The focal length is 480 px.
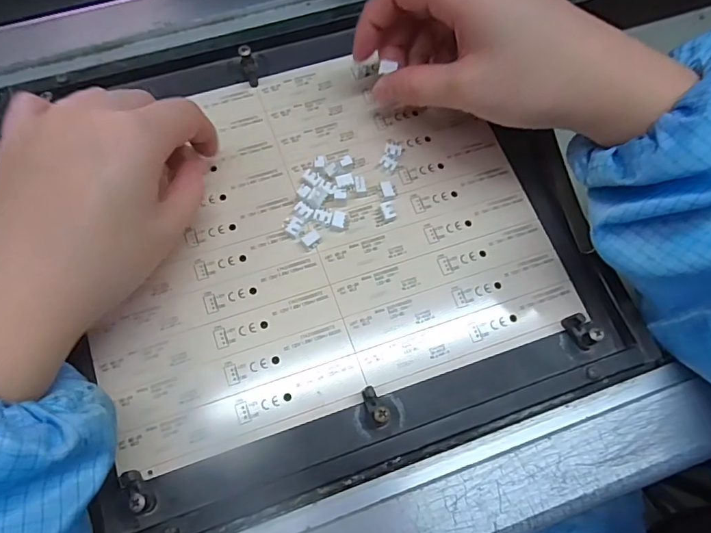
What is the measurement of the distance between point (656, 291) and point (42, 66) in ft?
1.20

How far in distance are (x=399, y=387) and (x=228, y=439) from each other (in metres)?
0.09

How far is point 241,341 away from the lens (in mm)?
247

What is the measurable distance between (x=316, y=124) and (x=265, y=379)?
159 mm

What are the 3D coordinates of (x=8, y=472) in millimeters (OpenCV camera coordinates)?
(-107, 63, 135)

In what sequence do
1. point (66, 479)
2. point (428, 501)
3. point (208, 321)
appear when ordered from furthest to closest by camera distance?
point (208, 321), point (428, 501), point (66, 479)

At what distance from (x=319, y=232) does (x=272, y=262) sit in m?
0.03

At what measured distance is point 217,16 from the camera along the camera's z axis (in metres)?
0.31

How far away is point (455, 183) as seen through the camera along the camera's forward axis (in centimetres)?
29.5

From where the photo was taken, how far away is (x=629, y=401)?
25.3cm

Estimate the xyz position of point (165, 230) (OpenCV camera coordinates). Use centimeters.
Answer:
(-8.5, -1.6, 20.7)

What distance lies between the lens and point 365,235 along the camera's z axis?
276 mm

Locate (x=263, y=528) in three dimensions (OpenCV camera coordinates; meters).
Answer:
(-0.043, 0.123, 0.213)

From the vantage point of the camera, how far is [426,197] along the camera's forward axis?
0.29m

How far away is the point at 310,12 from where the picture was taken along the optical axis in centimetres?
32.0

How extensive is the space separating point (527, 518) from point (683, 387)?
111 mm

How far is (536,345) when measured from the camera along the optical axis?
0.871 ft

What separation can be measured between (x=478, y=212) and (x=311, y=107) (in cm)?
12.2

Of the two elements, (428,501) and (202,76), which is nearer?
(428,501)

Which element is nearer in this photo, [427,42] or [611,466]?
[611,466]

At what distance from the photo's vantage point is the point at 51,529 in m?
0.15

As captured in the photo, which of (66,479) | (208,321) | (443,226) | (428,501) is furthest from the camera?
(443,226)
